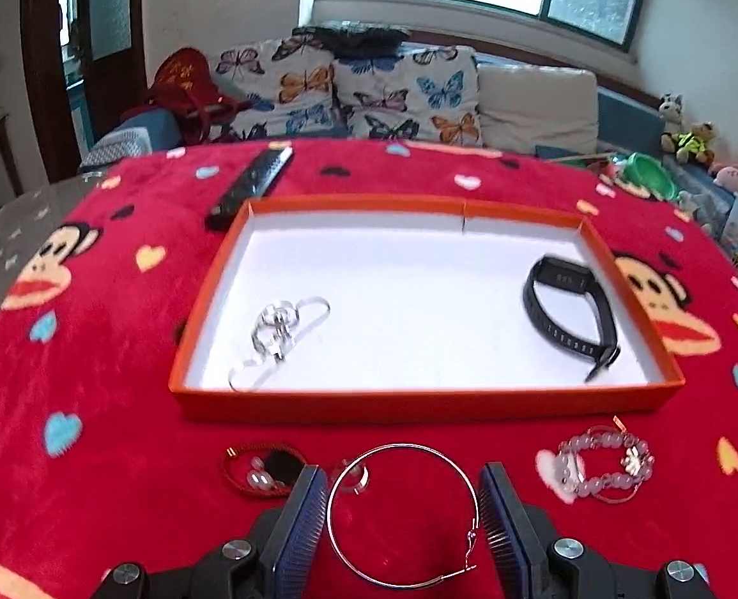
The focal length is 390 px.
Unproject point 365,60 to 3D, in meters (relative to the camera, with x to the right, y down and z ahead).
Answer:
(-0.039, -1.021, 1.447)

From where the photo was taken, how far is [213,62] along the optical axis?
1365 mm

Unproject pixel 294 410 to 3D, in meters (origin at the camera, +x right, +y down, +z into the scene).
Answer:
(-0.038, 0.054, 0.188)

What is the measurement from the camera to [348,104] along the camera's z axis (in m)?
1.531

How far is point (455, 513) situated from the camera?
161 millimetres

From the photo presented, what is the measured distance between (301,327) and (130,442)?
0.128 m

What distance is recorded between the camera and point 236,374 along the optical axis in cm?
22.1

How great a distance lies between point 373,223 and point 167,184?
10.53 inches

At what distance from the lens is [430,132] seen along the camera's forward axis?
1.458m

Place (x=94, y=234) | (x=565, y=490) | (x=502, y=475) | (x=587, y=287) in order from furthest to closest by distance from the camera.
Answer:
(x=94, y=234), (x=587, y=287), (x=565, y=490), (x=502, y=475)

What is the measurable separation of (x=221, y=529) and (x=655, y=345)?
28.3 centimetres

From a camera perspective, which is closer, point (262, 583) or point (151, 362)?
point (262, 583)

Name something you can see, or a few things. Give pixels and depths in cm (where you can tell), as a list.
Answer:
- orange tray [423,403]: 18.4 cm
- silver hoop bangle [404,515]

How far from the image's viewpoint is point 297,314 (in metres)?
0.257

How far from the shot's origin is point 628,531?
0.146 metres

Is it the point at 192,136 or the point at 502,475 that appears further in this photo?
the point at 192,136

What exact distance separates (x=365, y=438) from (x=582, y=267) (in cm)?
20.6

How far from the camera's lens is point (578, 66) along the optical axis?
1707 mm
